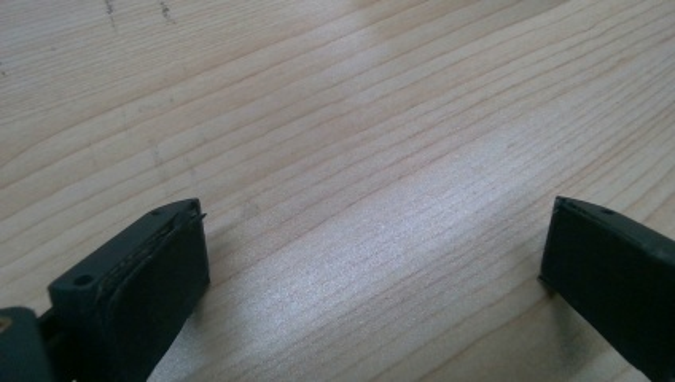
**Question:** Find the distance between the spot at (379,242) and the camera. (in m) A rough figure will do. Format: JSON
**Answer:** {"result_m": 0.10}

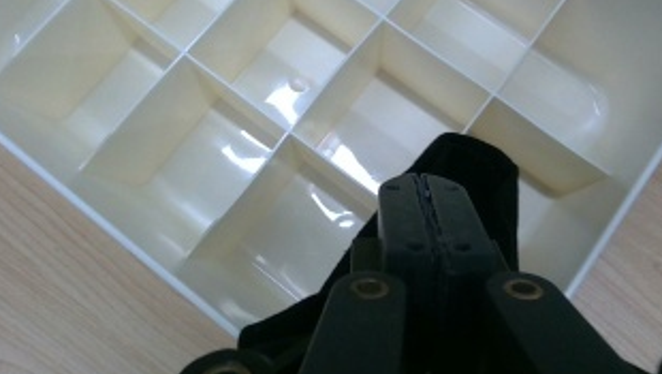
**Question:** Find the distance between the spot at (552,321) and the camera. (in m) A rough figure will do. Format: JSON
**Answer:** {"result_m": 0.06}

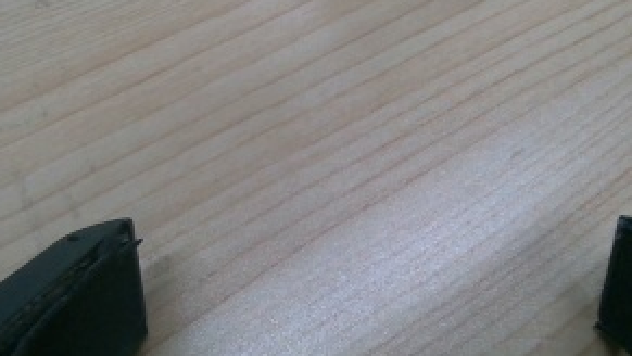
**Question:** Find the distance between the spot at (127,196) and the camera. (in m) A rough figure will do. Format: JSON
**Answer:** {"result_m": 0.11}

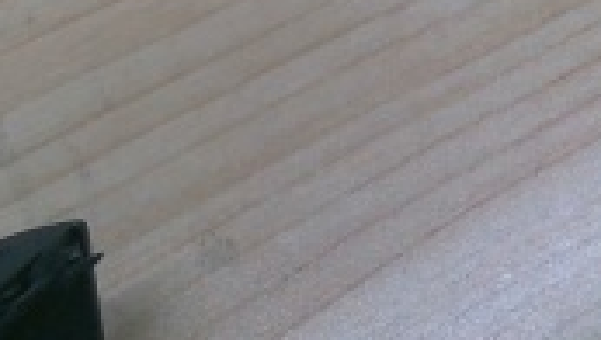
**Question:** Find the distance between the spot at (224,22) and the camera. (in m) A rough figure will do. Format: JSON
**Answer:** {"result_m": 0.13}

